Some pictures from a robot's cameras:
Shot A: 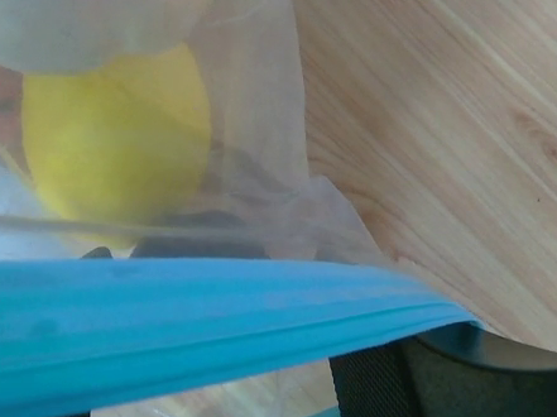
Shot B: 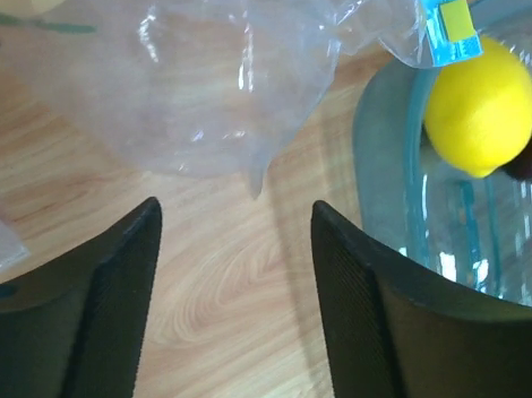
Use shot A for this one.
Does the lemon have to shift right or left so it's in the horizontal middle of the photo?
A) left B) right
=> B
